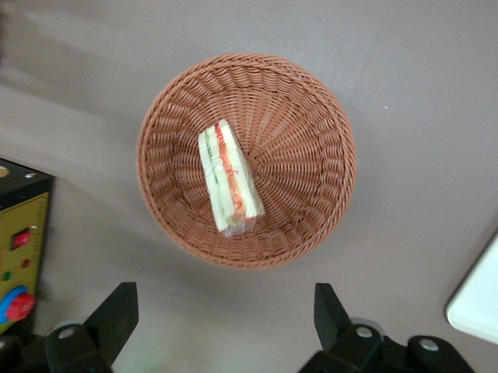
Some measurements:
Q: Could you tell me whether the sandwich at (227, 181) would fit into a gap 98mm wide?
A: yes
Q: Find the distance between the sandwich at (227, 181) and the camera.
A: 367mm
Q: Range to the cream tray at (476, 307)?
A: 492mm
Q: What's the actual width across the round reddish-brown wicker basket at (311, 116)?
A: 291mm
